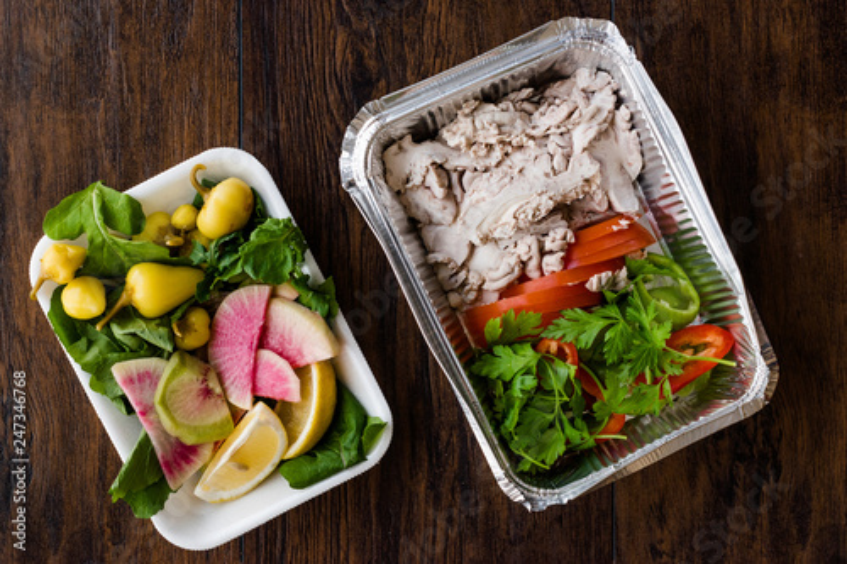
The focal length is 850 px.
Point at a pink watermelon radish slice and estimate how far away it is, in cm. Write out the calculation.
Location: (146, 410)
Endpoints: (127, 361), (188, 476)
Size in pixels = sqrt((188 - 127)**2 + (476 - 361)**2) = 130 px
Physical size ~ 6.8 cm
Distance = focal length * physical size / size in pixels = 850 * 6.8 / 130 = 44.5 cm
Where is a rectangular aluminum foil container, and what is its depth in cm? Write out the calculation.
Location: (663, 215)
Endpoints: (453, 70), (697, 439)
Size in pixels = sqrt((697 - 453)**2 + (439 - 70)**2) = 442 px
Physical size ~ 23.0 cm
Distance = focal length * physical size / size in pixels = 850 * 23.0 / 442 = 44.2 cm
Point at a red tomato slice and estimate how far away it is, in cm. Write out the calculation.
Location: (529, 304)
Endpoints: (465, 322), (598, 293)
Size in pixels = sqrt((598 - 465)**2 + (322 - 293)**2) = 136 px
Physical size ~ 7.0 cm
Distance = focal length * physical size / size in pixels = 850 * 7.0 / 136 = 43.8 cm
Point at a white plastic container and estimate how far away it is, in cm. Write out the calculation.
Location: (127, 429)
Endpoints: (199, 154), (246, 530)
Size in pixels = sqrt((246 - 199)**2 + (530 - 154)**2) = 379 px
Physical size ~ 20.0 cm
Distance = focal length * physical size / size in pixels = 850 * 20.0 / 379 = 44.9 cm
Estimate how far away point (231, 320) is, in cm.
45.1
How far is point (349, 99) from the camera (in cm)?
48.0
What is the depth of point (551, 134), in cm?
44.4
